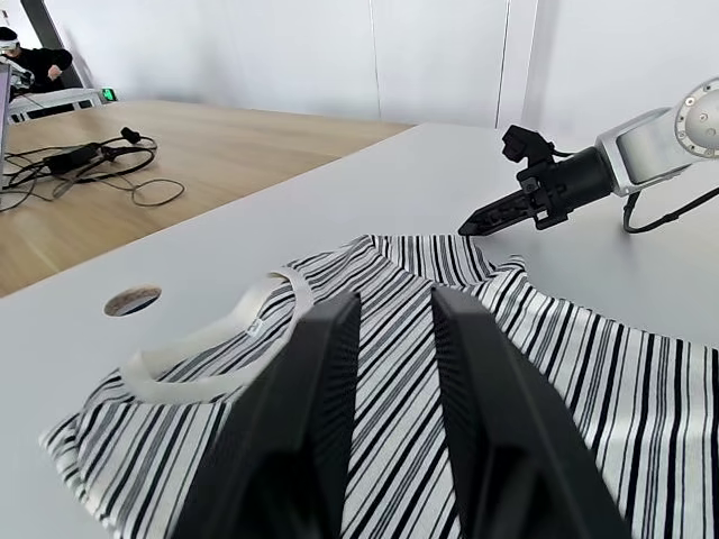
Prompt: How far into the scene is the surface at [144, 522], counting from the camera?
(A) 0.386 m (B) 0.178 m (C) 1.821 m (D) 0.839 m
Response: B

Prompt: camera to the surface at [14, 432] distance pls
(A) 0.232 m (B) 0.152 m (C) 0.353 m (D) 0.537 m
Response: A

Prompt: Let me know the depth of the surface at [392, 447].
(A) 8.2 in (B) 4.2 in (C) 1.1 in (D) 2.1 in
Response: A

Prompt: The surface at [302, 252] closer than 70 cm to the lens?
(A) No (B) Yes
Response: B

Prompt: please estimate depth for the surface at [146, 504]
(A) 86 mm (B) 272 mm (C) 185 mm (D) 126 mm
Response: C

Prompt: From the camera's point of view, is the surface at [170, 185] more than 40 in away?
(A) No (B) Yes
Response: A

